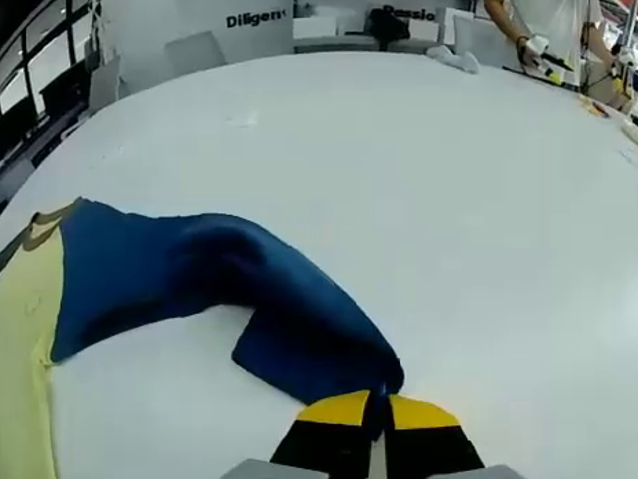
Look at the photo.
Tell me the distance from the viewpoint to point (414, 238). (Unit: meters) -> 0.185 meters
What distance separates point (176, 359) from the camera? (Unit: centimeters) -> 13.8 centimeters
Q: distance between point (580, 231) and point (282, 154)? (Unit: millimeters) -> 292 millimeters
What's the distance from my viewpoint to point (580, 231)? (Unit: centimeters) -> 17.9 centimeters
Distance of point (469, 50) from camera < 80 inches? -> yes
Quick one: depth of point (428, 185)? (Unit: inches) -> 9.0 inches
